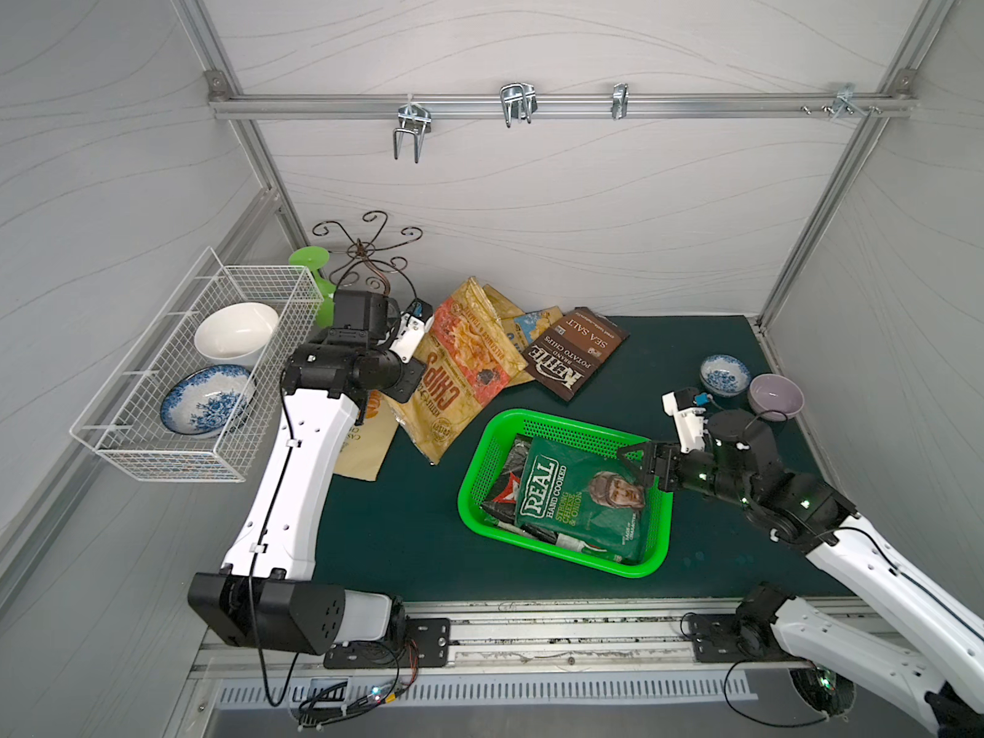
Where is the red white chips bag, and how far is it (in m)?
(363, 444), 0.984 m
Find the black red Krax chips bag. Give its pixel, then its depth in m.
(503, 505), 0.871 m
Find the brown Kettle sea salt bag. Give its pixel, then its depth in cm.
(568, 353), 113.9 cm
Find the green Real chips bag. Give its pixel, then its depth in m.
(593, 497), 0.873 m
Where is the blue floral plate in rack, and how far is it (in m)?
(205, 401), 0.662 m
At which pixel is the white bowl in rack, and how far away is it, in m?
(237, 333), 0.725 m
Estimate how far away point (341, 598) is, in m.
0.463
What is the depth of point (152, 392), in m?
0.624
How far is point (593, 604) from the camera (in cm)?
81.7
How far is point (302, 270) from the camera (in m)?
0.761
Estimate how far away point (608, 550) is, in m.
0.820
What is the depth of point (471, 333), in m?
0.880
